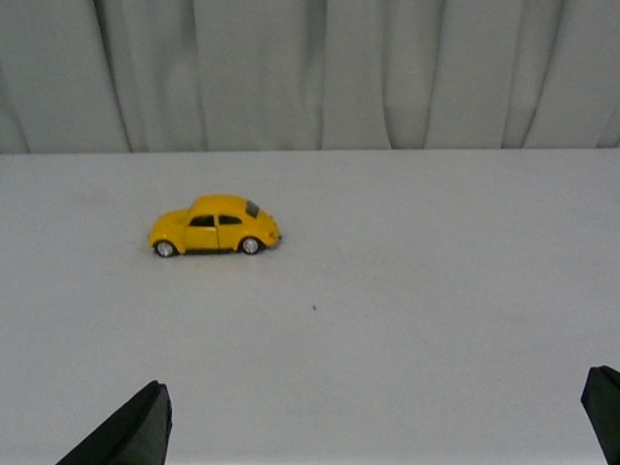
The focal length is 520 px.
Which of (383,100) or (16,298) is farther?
(383,100)

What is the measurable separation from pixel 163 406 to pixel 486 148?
682mm

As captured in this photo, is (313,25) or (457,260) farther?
(313,25)

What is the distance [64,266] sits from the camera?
19.43 inches

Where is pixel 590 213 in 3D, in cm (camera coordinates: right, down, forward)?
(31.7, -2.2, 57.9)

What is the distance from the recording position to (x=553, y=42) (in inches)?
25.18

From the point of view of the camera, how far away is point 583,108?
66.8cm

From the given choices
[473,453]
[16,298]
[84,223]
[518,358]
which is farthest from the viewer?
[84,223]

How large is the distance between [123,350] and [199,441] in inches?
4.29

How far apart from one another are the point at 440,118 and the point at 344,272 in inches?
11.97

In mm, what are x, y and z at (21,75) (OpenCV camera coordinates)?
(-361, -196, 658)

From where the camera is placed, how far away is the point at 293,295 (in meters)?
0.443

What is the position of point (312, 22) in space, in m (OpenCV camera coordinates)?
(0.003, -0.247, 0.626)

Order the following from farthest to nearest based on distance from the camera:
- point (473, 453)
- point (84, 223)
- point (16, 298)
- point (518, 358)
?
1. point (84, 223)
2. point (16, 298)
3. point (518, 358)
4. point (473, 453)

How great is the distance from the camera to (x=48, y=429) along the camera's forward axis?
0.319m

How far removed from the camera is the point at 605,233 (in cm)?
53.5

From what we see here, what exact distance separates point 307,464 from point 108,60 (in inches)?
22.21

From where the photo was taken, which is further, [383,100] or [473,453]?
[383,100]

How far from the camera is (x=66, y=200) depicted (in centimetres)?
63.2

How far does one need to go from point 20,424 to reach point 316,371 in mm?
197

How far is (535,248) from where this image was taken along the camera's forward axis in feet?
1.674

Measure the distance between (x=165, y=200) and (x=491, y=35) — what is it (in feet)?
1.416

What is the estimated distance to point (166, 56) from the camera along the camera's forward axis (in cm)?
64.7
